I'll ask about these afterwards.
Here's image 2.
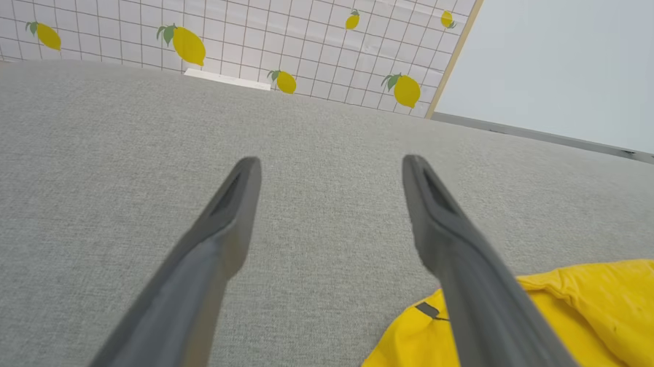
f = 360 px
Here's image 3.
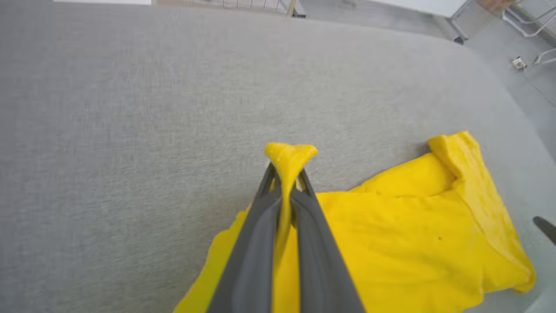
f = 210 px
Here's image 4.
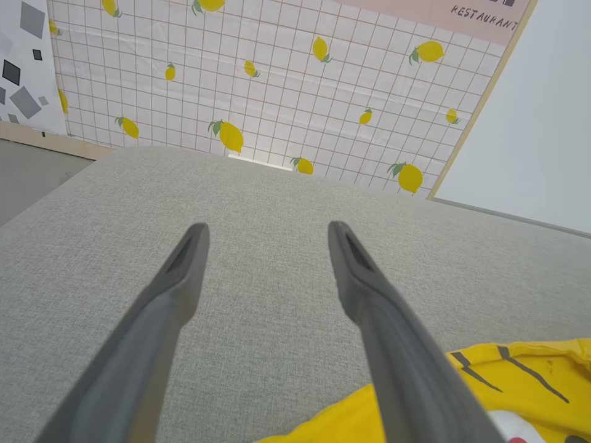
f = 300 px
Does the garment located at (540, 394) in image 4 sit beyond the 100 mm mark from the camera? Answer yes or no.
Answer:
Yes
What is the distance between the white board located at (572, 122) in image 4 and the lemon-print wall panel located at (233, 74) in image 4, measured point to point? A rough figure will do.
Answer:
1123 mm
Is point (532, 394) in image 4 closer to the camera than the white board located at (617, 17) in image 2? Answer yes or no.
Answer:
Yes
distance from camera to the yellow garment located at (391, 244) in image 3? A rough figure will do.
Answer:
178 mm
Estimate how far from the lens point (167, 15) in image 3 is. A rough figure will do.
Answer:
241 mm
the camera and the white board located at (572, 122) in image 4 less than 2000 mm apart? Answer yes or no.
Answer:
Yes
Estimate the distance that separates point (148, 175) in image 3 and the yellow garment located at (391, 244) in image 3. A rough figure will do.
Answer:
205 mm
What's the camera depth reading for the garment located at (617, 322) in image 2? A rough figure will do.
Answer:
240 mm
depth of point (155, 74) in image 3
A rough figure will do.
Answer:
198 mm
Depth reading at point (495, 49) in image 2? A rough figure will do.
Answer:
1080 mm
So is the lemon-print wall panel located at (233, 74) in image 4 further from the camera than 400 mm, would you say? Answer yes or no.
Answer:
Yes
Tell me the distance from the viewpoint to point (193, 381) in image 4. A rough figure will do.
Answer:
179 mm
